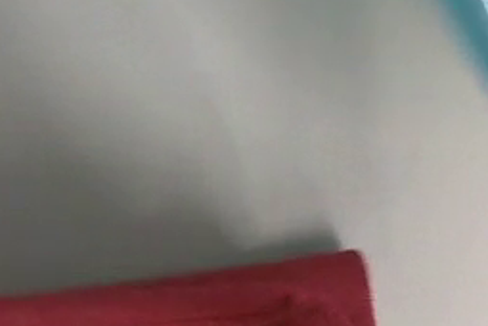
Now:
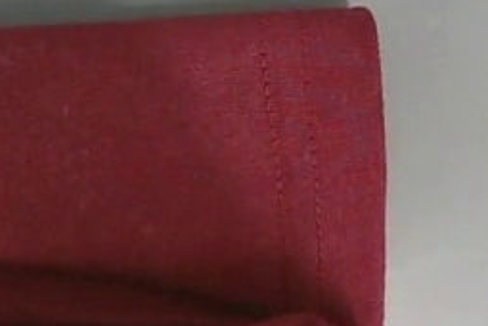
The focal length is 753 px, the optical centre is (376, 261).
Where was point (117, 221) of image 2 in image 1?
out of view
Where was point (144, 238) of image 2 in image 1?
out of view
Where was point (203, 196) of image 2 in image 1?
out of view
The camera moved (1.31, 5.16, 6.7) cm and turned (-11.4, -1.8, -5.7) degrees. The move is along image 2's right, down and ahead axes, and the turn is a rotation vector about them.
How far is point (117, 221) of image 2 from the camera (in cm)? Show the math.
Match in image 1: out of view, so can't triangulate
Estimated depth ~ 14.6 cm
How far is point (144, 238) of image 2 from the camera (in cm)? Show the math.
Match in image 1: out of view, so can't triangulate
Estimated depth ~ 15.0 cm
